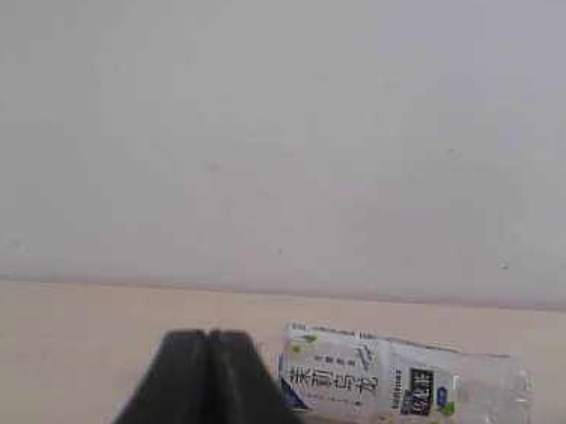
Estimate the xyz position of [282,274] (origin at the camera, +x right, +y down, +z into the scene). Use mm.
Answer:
(-1, 63, 750)

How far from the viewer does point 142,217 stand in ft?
2.27

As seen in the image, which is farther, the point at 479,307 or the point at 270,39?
the point at 479,307

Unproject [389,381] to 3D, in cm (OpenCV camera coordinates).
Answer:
(7.1, 11.4, 51.6)

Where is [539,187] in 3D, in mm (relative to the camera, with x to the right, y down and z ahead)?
(253, -25, 772)

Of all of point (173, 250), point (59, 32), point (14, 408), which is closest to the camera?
point (14, 408)

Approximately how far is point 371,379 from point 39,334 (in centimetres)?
26.8

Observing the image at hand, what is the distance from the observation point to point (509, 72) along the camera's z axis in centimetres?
71.8

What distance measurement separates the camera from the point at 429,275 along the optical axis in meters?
0.79

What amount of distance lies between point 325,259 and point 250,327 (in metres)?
0.13

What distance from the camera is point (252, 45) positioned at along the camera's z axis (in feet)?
2.16

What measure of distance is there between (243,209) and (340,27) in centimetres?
19.2

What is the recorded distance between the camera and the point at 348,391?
51.3cm

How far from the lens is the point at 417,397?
517 millimetres

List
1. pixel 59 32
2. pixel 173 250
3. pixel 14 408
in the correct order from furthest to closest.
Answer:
pixel 173 250 > pixel 59 32 > pixel 14 408

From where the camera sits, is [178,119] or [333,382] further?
[178,119]

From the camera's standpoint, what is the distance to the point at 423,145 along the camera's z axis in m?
0.73

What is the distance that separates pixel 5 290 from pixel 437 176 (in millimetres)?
424

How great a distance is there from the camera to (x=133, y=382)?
548 millimetres

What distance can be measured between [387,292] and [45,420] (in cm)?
40.1

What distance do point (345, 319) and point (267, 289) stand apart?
88 millimetres

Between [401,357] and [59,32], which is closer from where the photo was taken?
[401,357]

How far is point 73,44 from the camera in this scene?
623 mm
